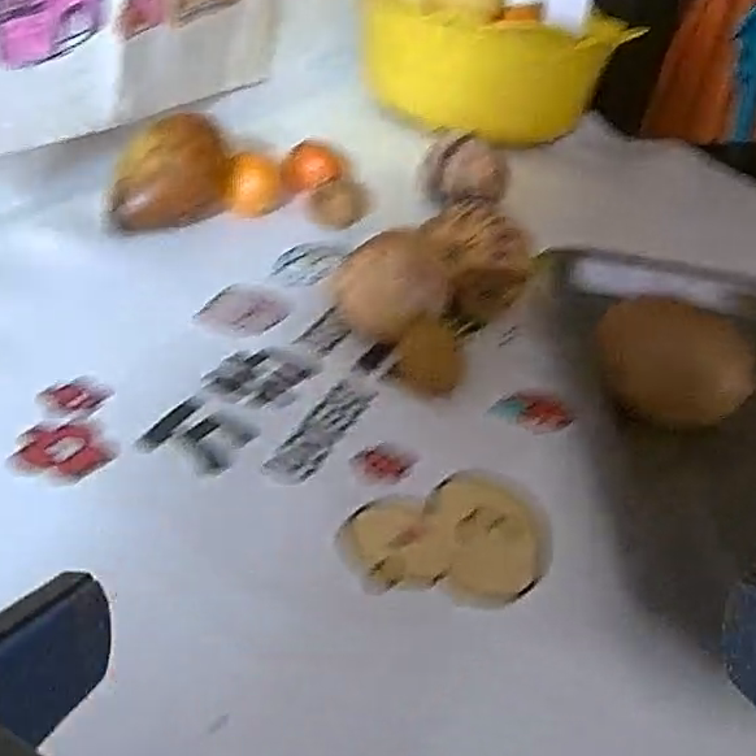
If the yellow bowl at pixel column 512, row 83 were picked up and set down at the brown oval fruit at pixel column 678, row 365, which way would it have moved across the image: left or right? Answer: Right.
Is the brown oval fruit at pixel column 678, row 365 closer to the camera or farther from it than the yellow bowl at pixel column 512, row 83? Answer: Closer.
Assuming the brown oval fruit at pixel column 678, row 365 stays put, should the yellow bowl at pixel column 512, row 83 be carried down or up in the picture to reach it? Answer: Down.
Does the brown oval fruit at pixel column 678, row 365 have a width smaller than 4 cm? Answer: No.
